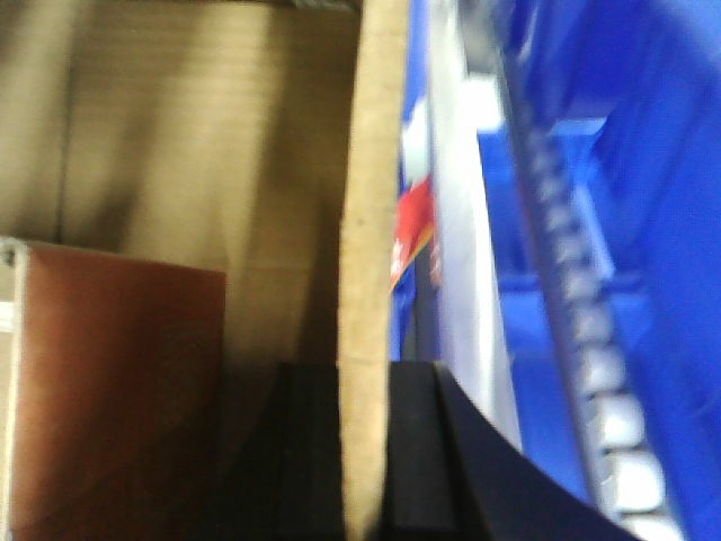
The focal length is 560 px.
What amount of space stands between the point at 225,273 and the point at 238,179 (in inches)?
1.87

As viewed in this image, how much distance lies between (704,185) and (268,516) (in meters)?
0.355

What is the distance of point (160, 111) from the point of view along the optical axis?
0.282 m

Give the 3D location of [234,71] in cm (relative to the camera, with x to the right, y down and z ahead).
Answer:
(-6.4, -9.2, 28.8)

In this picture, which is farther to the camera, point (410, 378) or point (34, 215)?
point (34, 215)

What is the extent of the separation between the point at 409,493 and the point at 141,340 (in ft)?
0.529

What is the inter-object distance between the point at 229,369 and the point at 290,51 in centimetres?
16.3

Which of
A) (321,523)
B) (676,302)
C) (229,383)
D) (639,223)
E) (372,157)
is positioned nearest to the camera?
(321,523)

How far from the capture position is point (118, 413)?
0.201 m

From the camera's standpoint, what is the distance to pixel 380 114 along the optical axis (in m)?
0.105

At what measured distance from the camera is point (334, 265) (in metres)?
0.272

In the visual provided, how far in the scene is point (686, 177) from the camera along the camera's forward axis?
1.180 feet

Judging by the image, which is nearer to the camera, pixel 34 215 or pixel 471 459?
pixel 471 459

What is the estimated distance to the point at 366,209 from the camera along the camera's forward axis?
0.098 meters

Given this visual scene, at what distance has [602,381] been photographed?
0.370 m

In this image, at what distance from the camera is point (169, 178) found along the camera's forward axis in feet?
0.902

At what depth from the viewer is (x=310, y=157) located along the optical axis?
28.0 cm

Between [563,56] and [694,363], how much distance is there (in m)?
0.284

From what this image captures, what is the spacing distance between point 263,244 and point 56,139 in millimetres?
116

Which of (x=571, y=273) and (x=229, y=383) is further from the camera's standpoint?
(x=571, y=273)

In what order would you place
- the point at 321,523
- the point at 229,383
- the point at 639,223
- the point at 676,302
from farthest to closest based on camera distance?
the point at 639,223, the point at 676,302, the point at 229,383, the point at 321,523

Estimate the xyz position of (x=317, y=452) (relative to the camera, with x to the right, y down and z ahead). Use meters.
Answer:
(-0.006, 0.030, 0.084)

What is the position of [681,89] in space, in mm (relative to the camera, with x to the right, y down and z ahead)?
(202, -102, 356)
